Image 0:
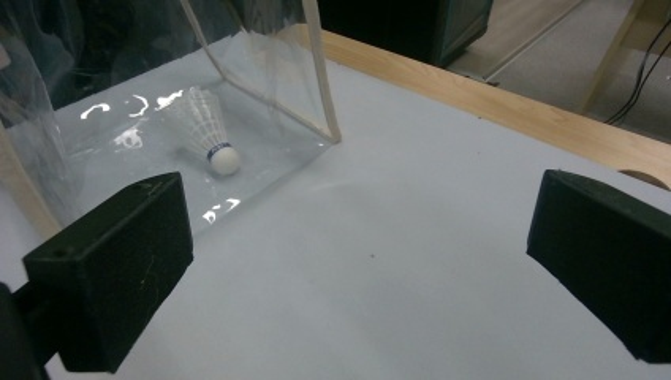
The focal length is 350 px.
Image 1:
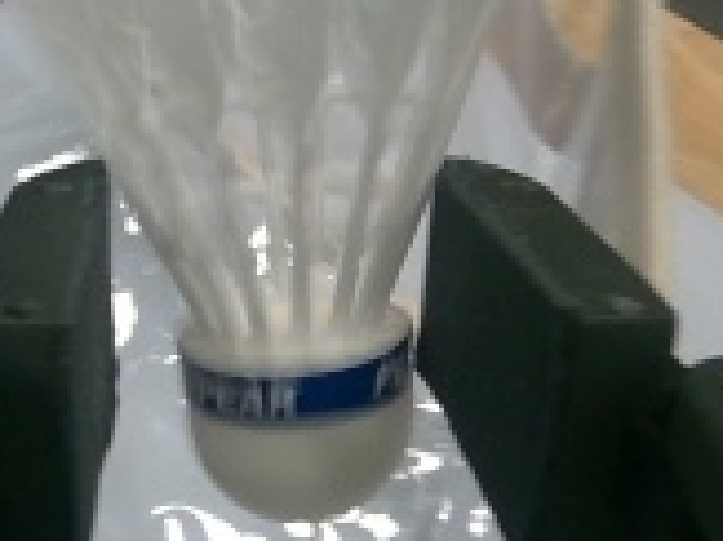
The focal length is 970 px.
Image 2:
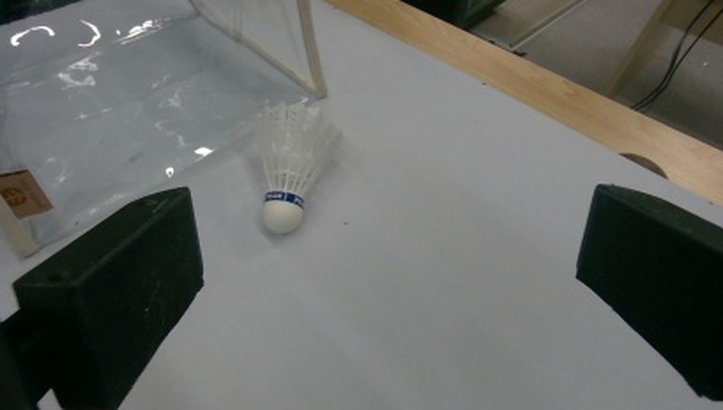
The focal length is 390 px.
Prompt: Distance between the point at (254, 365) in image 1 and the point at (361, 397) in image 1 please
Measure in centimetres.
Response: 1.1 centimetres

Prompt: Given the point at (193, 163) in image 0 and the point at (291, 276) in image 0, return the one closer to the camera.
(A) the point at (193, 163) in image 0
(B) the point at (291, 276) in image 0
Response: B

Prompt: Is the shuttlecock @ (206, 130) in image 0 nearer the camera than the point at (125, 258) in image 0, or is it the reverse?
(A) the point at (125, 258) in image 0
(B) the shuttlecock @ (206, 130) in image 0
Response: A

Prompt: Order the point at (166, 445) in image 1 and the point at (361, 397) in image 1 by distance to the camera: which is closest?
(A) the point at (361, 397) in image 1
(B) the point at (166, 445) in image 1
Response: A

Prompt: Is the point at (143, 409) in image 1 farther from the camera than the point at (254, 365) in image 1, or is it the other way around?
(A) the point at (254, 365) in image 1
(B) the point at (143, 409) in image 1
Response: B

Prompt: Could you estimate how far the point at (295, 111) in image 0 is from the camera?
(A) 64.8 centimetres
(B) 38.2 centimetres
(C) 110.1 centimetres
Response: B

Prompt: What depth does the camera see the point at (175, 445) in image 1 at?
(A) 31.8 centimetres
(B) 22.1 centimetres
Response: A

